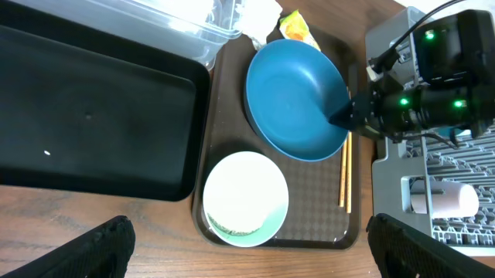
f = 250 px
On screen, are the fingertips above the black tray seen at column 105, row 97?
no
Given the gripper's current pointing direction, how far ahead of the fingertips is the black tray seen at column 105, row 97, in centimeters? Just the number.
23.4
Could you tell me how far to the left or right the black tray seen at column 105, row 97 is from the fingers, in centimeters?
left by 18.2
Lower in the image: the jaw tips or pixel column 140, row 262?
pixel column 140, row 262
